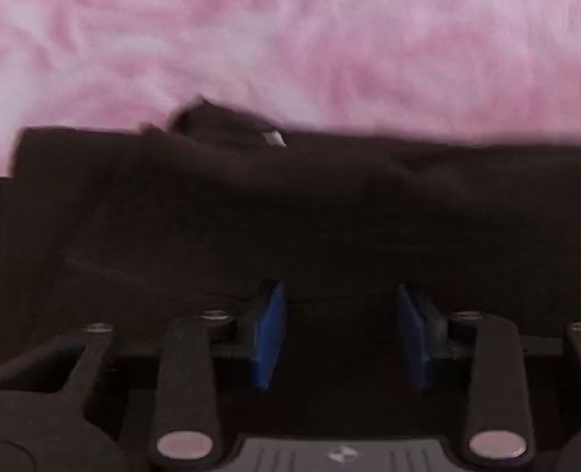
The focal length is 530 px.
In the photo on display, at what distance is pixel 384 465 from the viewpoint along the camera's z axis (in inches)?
2.43

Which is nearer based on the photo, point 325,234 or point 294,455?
point 294,455

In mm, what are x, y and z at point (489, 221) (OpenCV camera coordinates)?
(60, -4, 154)

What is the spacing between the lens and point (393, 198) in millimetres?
160

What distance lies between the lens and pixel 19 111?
0.216 metres

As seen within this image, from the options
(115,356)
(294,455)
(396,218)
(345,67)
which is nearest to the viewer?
(294,455)

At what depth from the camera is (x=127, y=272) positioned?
0.564 feet

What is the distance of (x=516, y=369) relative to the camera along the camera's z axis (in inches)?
3.13

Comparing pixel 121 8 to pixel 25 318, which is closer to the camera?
pixel 25 318

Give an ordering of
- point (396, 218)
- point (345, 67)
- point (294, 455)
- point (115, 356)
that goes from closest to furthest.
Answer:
point (294, 455) < point (115, 356) < point (396, 218) < point (345, 67)

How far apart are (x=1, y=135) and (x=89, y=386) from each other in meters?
0.179

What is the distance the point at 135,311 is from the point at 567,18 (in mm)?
232

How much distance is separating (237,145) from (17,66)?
0.422 ft

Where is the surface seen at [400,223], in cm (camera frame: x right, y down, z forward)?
(3.3, -0.4, 15.9)

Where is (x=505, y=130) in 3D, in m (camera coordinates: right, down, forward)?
(0.089, -0.043, 0.204)

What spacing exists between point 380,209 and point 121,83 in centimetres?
13.0

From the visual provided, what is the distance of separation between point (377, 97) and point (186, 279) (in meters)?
0.107

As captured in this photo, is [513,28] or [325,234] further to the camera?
[513,28]

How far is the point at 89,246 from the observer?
17.6cm

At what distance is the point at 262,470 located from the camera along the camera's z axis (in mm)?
63

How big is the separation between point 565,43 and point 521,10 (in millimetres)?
27

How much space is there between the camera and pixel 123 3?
23.0 cm

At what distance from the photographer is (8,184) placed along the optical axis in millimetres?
188
